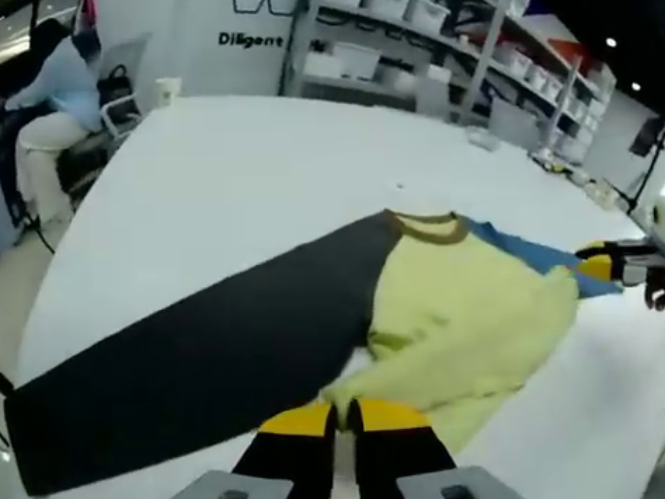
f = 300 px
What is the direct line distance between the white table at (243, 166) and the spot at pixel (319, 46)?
Roughly 230.4 cm
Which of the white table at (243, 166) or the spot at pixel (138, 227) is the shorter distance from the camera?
The spot at pixel (138, 227)
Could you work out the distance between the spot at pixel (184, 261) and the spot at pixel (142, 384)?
Roughly 12.8 cm
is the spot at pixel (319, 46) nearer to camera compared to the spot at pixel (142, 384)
No
